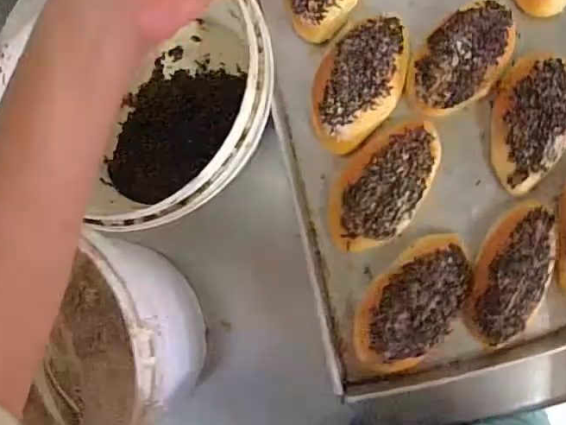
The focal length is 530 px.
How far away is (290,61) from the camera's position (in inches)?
20.28

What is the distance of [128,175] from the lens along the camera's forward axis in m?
0.526

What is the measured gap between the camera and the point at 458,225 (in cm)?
46.8

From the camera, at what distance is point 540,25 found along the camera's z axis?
0.467 metres

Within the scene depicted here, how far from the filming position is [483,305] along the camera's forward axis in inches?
16.50

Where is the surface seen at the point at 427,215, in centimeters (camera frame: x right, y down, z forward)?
(13.2, 0.3, 47.4)

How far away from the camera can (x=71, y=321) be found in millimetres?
531

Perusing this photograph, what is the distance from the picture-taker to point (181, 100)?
1.717ft

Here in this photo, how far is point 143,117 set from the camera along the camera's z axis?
20.77 inches

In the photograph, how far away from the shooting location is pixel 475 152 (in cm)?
46.4
